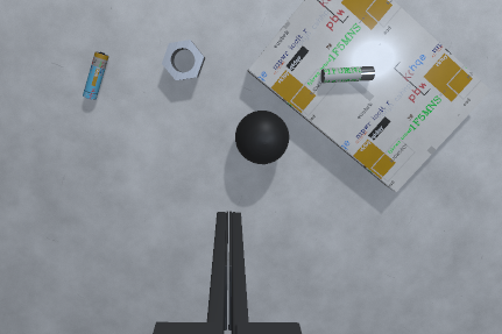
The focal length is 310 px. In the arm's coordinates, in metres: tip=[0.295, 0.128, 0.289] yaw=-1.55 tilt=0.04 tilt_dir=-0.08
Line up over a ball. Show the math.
Ball: at (262, 137)
Going straight down, the gripper lands at: (228, 132)
Error right in the picture ≈ 0.032 m
Error up in the picture ≈ 0.005 m
Picture right, in the arm's axes = (cos(yaw), sin(yaw)) = (cos(-1.55), sin(-1.55)) = (0.021, -1.000)
Picture up, in the arm's axes = (-sin(yaw), cos(yaw)) = (1.000, 0.021)
Move = error right * picture right + error up * picture up = 0.032 * (0.021, -1.000) + 0.005 * (1.000, 0.021) = (0.006, -0.032) m
Goal = tip + move = (0.295, 0.128) + (0.006, -0.032) = (0.301, 0.096) m
Length of the move = sqrt(0.006^2 + (-0.032)^2) = 0.033 m
Lined up before moving (within 0.02 m)? 0.033 >= 0.02, so no
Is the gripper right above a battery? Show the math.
Battery: at (347, 75)
Going straight down, the gripper lands at: (228, 132)
Error right in the picture ≈ 0.116 m
Error up in the picture ≈ 0.066 m
Picture right, in the arm's axes = (cos(yaw), sin(yaw)) = (cos(-1.55), sin(-1.55)) = (0.021, -1.000)
Picture up, in the arm's axes = (-sin(yaw), cos(yaw)) = (1.000, 0.021)
Move = error right * picture right + error up * picture up = 0.116 * (0.021, -1.000) + 0.066 * (1.000, 0.021) = (0.068, -0.115) m
Goal = tip + move = (0.295, 0.128) + (0.068, -0.115) = (0.363, 0.013) m
Length of the move = sqrt(0.068^2 + (-0.115)^2) = 0.134 m
Lined up (within 0.02 m)? 0.134 >= 0.02, so no
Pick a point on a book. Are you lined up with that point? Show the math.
Book: at (381, 106)
Going straight down, the gripper lands at: (228, 132)
Error right in the picture ≈ 0.160 m
Error up in the picture ≈ 0.034 m
Picture right, in the arm's axes = (cos(yaw), sin(yaw)) = (cos(-1.55), sin(-1.55)) = (0.021, -1.000)
Picture up, in the arm's axes = (-sin(yaw), cos(yaw)) = (1.000, 0.021)
Move = error right * picture right + error up * picture up = 0.160 * (0.021, -1.000) + 0.034 * (1.000, 0.021) = (0.037, -0.159) m
Goal = tip + move = (0.295, 0.128) + (0.037, -0.159) = (0.332, -0.031) m
Length of the move = sqrt(0.037^2 + (-0.159)^2) = 0.163 m
Lined up (within 0.02 m)? 0.163 >= 0.02, so no
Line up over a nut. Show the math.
Nut: at (171, 59)
Going straight down, the gripper lands at: (228, 132)
Error right in the picture ≈ -0.061 m
Error up in the picture ≈ 0.079 m
Picture right, in the arm's axes = (cos(yaw), sin(yaw)) = (cos(-1.55), sin(-1.55)) = (0.021, -1.000)
Picture up, in the arm's axes = (-sin(yaw), cos(yaw)) = (1.000, 0.021)
Move = error right * picture right + error up * picture up = -0.061 * (0.021, -1.000) + 0.079 * (1.000, 0.021) = (0.078, 0.063) m
Goal = tip + move = (0.295, 0.128) + (0.078, 0.063) = (0.373, 0.191) m
Length of the move = sqrt(0.078^2 + 0.063^2) = 0.100 m
Lined up before moving (within 0.02 m)? 0.100 >= 0.02, so no
